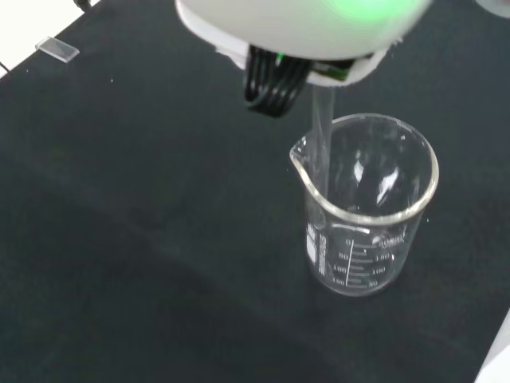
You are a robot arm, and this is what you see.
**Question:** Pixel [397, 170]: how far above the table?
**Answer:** It's 7.5 centimetres up.

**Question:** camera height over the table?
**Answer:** The camera is at 29.6 centimetres.

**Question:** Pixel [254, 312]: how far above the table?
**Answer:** Its height is 0.0 centimetres.

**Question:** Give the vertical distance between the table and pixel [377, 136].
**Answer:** Its height is 8.9 centimetres.

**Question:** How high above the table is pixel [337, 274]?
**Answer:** Its height is 2.9 centimetres.

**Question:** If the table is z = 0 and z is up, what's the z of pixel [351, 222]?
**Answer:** It's 9.4 centimetres up.

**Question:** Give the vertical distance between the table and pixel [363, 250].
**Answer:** Its height is 6.5 centimetres.

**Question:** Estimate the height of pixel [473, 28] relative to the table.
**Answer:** Its height is 0.0 centimetres.

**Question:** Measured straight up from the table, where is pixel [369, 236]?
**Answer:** Its height is 8.0 centimetres.

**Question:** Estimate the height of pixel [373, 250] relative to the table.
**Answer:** It's 6.4 centimetres up.

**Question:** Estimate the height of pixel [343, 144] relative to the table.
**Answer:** Its height is 8.4 centimetres.

